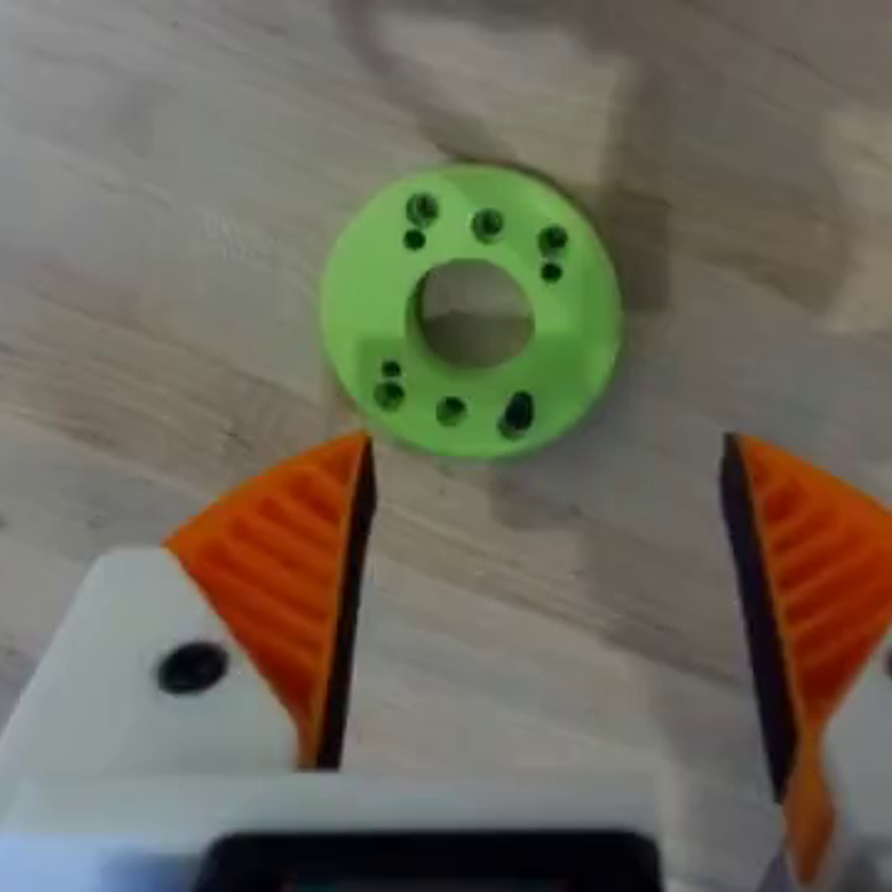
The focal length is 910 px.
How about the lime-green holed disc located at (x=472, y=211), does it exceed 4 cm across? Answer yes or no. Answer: Yes.
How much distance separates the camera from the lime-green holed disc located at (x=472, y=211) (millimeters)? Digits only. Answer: 253
